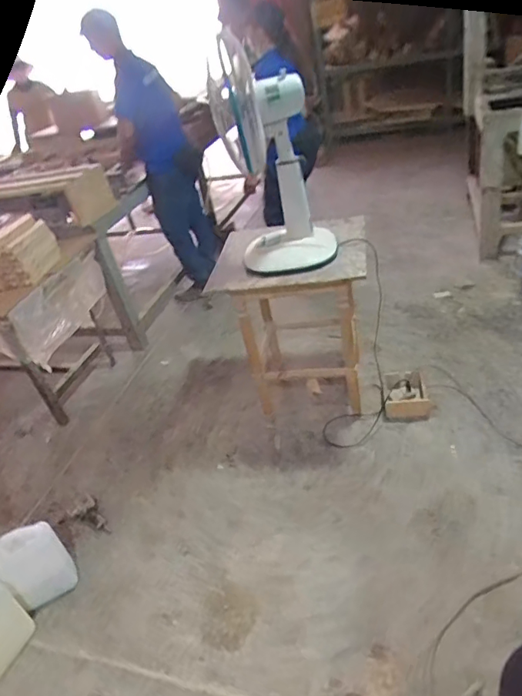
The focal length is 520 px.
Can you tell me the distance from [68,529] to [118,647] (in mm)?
459

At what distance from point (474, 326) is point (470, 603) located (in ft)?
3.890

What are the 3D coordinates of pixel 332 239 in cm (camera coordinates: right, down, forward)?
(24.4, -36.9, 174.5)

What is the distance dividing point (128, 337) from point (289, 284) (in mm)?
1151

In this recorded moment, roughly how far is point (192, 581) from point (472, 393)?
1.203 meters

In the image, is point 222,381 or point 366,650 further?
point 222,381

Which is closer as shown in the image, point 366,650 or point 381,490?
point 366,650

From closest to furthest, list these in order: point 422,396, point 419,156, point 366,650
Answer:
point 366,650 → point 422,396 → point 419,156

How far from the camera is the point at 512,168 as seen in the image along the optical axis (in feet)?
8.033

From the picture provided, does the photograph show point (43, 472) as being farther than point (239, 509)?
Yes

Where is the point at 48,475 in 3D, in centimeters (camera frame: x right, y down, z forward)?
(-82.7, 49.5, 200.4)

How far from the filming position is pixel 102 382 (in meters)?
2.568

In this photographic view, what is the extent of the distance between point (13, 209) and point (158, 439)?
126.8cm

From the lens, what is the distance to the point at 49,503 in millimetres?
1941

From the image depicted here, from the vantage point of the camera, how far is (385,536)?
5.176 feet

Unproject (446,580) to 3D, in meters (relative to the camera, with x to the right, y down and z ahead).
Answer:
(0.516, 0.647, 1.438)

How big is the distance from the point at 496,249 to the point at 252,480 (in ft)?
5.214

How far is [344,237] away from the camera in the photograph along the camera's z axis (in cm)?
177.6

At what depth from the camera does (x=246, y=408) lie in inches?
85.44

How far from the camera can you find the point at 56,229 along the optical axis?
7.400ft

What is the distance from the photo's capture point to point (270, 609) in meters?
1.473

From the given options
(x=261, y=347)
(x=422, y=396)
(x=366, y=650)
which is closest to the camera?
(x=366, y=650)

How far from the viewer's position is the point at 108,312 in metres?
2.426
